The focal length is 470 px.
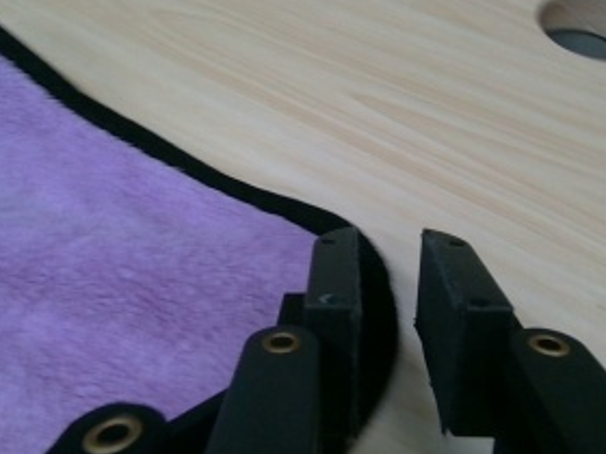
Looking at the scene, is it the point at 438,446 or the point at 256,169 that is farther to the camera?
the point at 256,169

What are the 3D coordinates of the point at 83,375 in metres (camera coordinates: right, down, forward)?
(-0.049, 0.034, 0.110)

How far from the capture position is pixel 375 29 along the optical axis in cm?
19.3

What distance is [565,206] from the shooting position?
13.9 centimetres

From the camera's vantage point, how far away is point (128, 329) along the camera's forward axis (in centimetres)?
11.4

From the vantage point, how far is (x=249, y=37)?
7.63 inches

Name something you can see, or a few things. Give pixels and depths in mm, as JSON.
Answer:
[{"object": "towel", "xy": [46, 256], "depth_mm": 125}]

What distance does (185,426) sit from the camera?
60 millimetres

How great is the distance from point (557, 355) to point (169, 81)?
16.2 centimetres

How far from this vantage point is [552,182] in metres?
0.144

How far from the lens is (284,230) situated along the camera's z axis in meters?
0.123

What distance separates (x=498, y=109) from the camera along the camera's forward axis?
0.164 metres

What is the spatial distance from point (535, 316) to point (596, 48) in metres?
0.137

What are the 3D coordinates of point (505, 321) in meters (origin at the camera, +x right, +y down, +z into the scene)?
(0.030, 0.014, 0.068)

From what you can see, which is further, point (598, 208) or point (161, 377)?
point (598, 208)

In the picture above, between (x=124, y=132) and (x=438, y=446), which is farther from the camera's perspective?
(x=124, y=132)

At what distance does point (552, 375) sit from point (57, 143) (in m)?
0.146

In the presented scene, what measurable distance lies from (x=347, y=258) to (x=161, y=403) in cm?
5.3
